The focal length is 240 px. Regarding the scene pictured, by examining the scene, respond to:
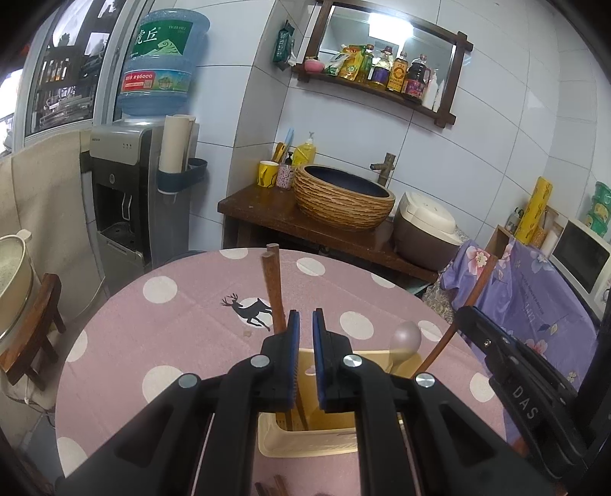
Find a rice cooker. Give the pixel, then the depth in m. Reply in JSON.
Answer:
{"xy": [424, 229], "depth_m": 0.624}

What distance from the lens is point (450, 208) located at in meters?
1.020

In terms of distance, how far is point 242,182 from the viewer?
0.886 m

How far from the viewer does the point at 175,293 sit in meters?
0.372

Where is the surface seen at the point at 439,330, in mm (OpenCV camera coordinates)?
(309, 172, 461)

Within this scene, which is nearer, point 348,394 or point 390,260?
point 348,394

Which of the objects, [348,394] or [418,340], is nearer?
[348,394]

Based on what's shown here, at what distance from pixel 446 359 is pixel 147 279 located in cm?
61.9

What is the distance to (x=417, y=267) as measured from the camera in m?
0.705

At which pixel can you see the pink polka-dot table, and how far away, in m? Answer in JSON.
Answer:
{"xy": [172, 324], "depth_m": 0.317}

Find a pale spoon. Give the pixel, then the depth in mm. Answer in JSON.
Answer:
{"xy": [406, 337], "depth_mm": 190}

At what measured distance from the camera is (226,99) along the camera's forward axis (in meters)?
0.622

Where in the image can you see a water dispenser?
[130, 198]

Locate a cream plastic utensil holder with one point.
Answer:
(305,442)

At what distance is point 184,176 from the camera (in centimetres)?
59.9

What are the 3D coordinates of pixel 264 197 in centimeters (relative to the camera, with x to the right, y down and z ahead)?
(-16.1, -22.7, 87.3)

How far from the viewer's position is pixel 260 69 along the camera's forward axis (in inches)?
23.89

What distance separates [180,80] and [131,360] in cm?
75.1

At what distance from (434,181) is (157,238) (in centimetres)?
121.9

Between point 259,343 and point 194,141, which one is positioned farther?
point 194,141

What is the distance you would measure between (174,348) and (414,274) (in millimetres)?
705

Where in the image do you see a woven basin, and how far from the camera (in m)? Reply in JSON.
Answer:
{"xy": [343, 198], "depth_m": 0.689}

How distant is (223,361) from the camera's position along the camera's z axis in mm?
296
